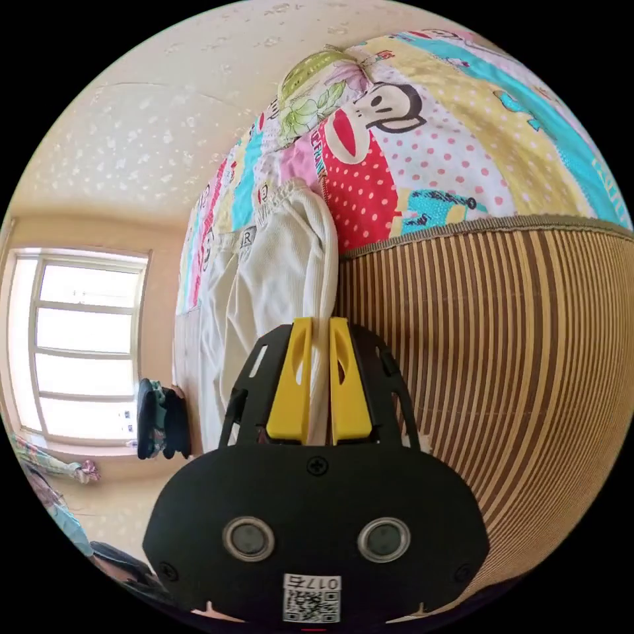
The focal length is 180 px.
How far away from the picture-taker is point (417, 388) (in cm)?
9.7

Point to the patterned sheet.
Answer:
(423, 158)

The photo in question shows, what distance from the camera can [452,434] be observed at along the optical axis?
79 millimetres
